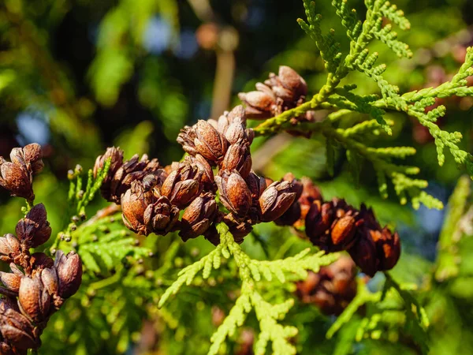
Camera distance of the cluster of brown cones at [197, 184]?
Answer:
14.9 cm
